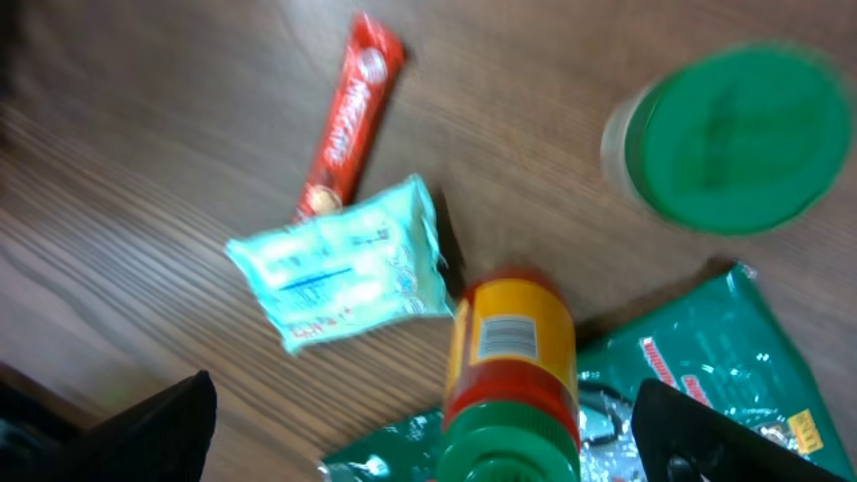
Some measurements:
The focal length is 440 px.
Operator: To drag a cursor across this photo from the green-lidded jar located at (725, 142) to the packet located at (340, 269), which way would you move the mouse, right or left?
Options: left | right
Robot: left
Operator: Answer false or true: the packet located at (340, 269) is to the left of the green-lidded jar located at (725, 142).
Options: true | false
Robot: true
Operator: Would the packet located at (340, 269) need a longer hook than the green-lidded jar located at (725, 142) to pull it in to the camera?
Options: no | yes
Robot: yes
